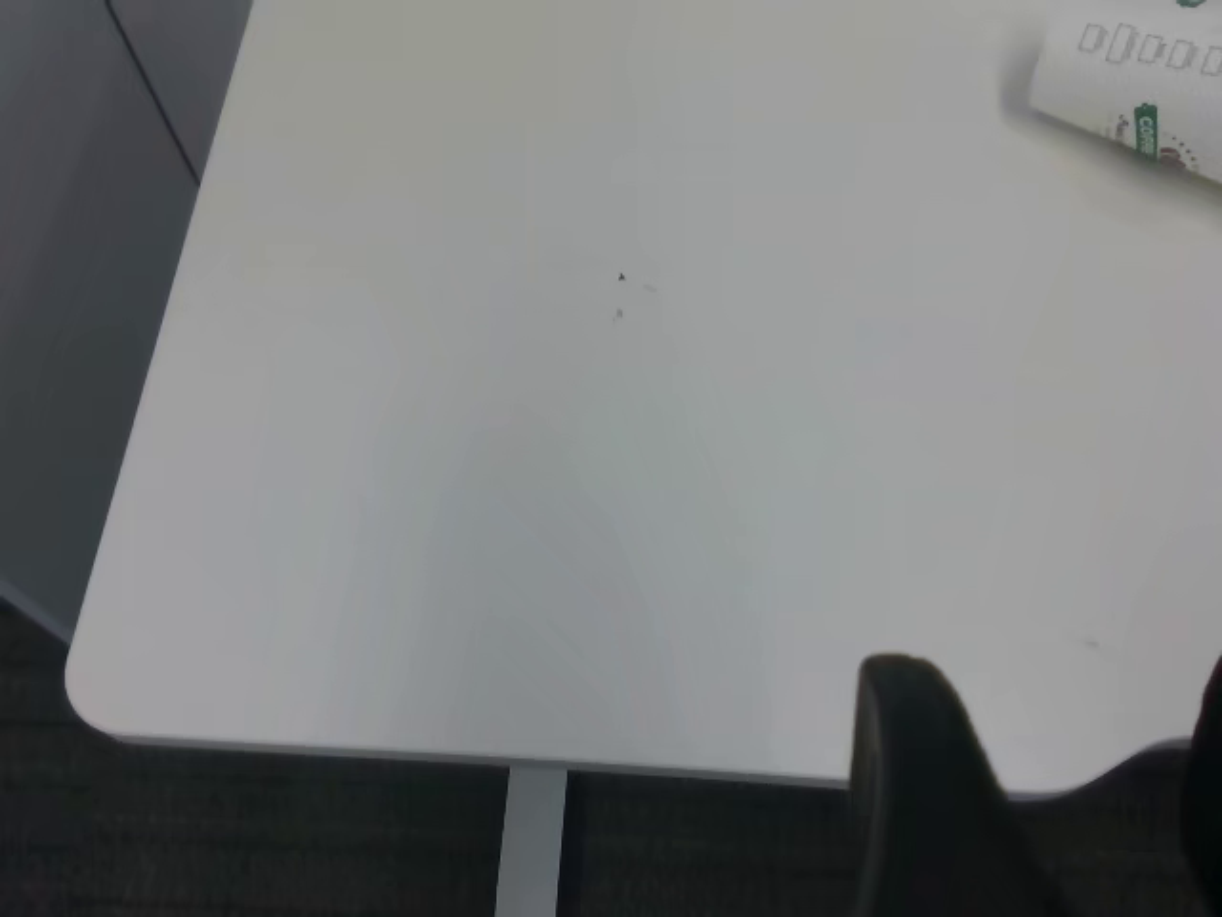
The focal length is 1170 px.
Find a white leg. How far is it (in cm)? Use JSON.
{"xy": [531, 831], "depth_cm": 123.8}
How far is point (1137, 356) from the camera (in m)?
0.540
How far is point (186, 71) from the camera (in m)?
1.213
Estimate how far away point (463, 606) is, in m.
0.494
